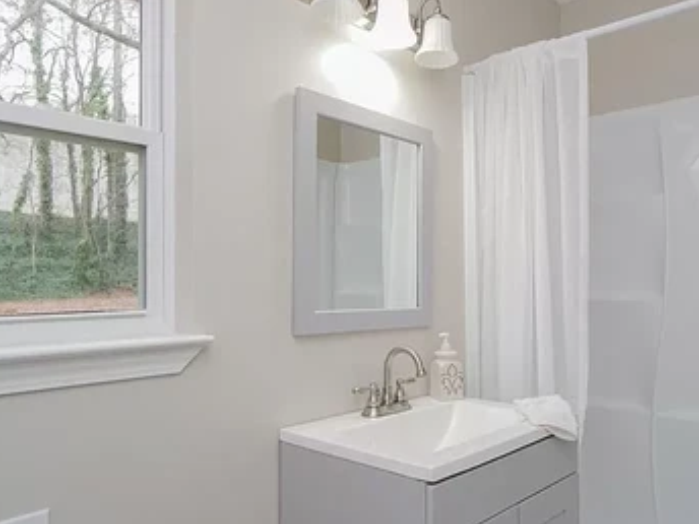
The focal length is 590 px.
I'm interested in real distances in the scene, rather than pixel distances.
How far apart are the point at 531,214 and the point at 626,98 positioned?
1094 mm

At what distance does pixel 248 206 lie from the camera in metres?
1.51

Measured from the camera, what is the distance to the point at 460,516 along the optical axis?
126 cm

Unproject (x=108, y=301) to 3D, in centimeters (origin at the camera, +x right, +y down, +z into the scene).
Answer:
(-52, 9, 139)

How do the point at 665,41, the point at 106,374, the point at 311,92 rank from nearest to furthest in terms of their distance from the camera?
the point at 106,374 → the point at 311,92 → the point at 665,41

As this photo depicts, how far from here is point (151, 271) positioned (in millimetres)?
1447

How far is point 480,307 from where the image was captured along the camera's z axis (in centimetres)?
197

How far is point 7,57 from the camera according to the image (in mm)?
1295

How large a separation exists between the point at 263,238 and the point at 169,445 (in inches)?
20.5

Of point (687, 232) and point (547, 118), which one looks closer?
point (547, 118)

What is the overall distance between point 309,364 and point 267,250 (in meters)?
0.33

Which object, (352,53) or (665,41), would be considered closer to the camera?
(352,53)

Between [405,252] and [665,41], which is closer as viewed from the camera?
[405,252]

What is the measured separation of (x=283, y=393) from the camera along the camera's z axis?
1.57m

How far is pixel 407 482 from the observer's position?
1.23 metres

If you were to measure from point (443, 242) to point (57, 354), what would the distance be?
1.27 metres

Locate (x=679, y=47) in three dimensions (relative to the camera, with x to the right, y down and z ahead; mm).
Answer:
(1385, -900, 2308)

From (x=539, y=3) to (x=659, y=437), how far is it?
1.94 metres

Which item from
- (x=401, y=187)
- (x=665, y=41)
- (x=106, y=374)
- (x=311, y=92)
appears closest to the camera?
(x=106, y=374)

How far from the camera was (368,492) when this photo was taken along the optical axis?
1308mm

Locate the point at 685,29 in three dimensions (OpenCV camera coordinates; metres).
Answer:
(1.40, -0.97, 2.29)

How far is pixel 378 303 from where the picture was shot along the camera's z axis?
184cm

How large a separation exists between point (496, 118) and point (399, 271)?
2.00 feet
